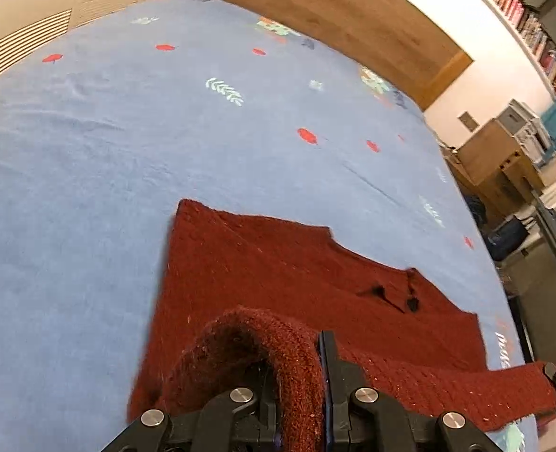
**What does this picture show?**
A dark red knitted garment is spread on a bed with a blue patterned sheet, with black gripper parts in front and some of its fabric draped over them.

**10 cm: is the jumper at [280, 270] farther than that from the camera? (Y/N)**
Y

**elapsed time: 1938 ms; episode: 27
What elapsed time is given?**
The elapsed time given is 1938 ms.

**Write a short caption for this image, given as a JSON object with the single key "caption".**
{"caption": "A gripper handling a dark red garment on a blue bed"}

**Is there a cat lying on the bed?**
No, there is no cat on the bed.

